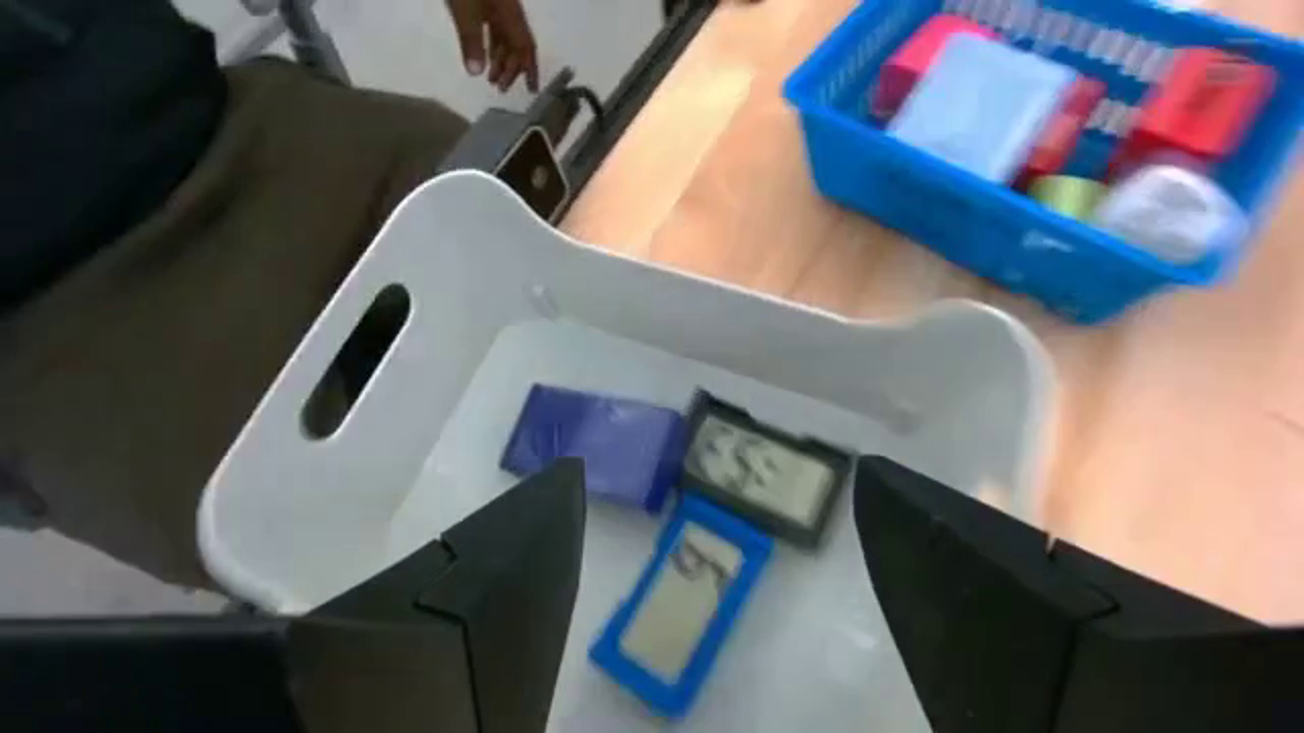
From the image, the width of the light blue rectangle at (979, 102) is estimated at 43 mm.
From the lens, the light blue rectangle at (979, 102) is about 228 mm away.
The distance separating the pale bin at (410, 267) and the light blue rectangle at (979, 102) is roughly 203 mm.
In camera coordinates, the grey display at (765, 473) has a depth of 224 mm.
